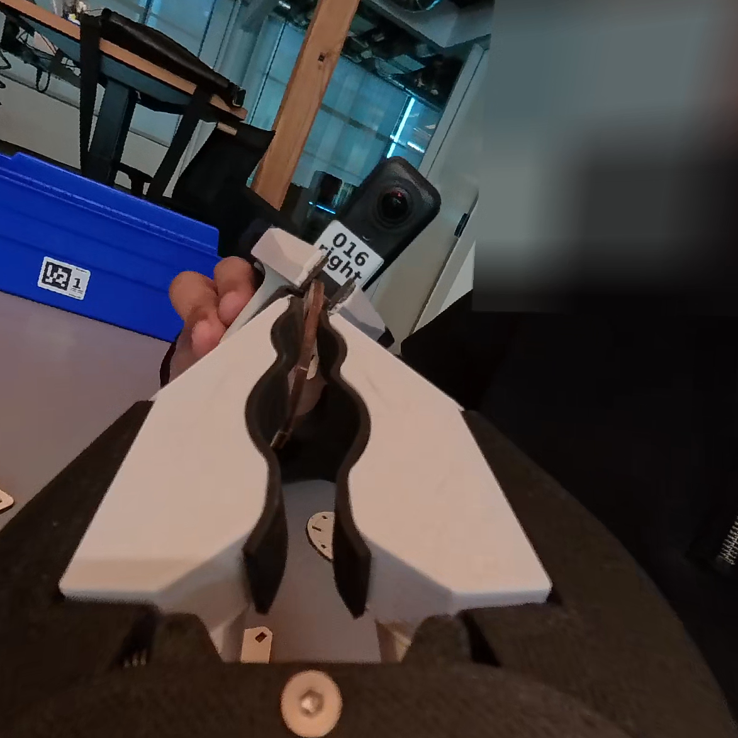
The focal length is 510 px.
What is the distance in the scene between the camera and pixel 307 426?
0.363 metres

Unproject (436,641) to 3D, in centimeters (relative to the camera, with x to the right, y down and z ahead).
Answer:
(0.7, 3.1, 6.0)

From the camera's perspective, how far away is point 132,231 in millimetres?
436

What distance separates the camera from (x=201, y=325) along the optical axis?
21.5cm

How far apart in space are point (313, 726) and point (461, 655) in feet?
0.059

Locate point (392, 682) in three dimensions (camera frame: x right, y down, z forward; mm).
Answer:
(2, 32, 53)

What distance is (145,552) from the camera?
0.218ft

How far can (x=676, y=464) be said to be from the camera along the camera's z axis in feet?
0.836

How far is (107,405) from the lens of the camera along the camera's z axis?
342mm

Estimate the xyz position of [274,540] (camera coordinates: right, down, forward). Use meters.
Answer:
(-0.014, 0.024, 0.070)

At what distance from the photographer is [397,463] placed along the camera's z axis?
84mm

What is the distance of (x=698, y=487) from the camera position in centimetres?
24.6

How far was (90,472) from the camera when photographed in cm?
7.7
